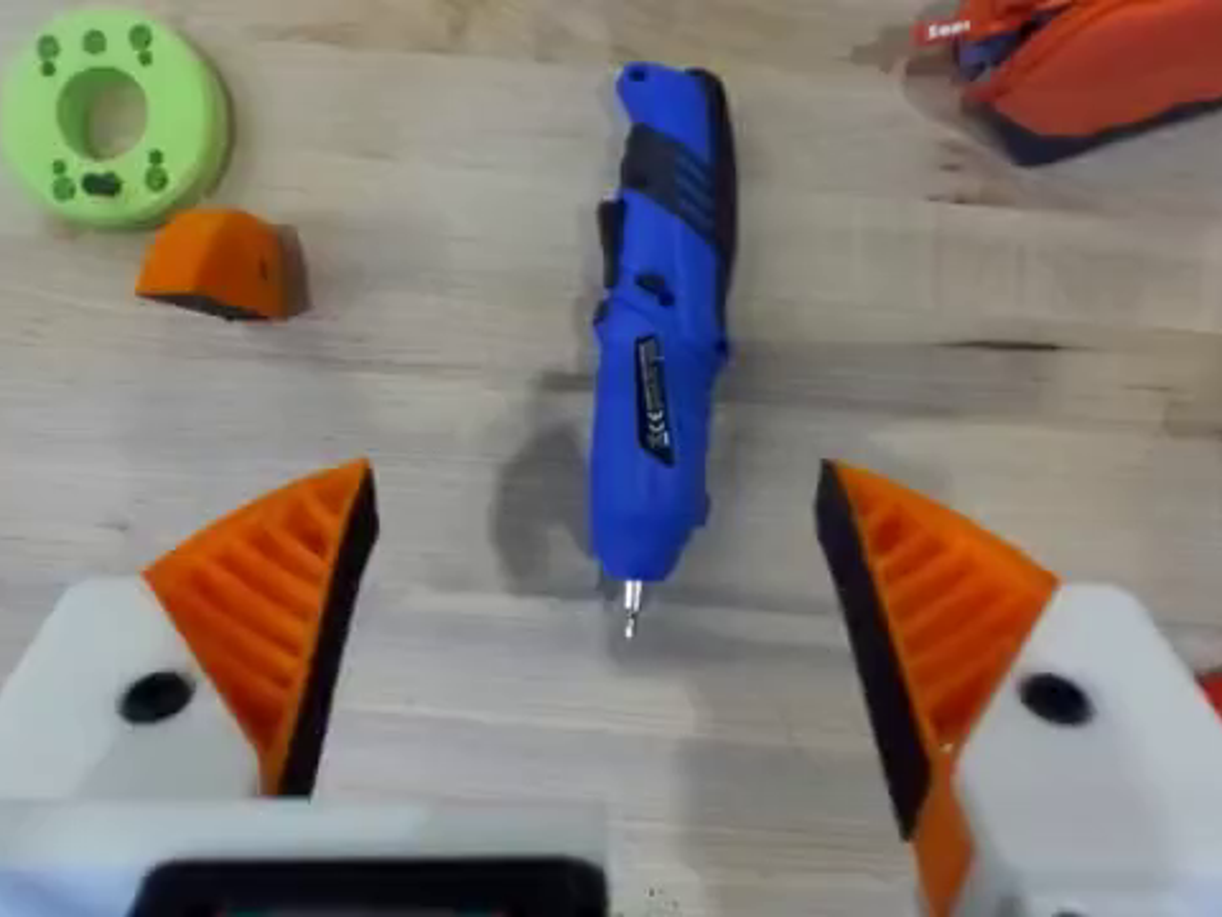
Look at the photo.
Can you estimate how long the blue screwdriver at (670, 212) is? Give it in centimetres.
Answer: 19.9 cm
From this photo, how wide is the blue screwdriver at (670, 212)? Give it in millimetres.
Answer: 51 mm
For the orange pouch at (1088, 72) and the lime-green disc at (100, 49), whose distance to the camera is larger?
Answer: The lime-green disc
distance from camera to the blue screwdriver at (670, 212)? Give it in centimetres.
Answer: 35.7 cm
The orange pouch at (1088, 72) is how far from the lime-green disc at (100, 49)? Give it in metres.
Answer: 0.381 m
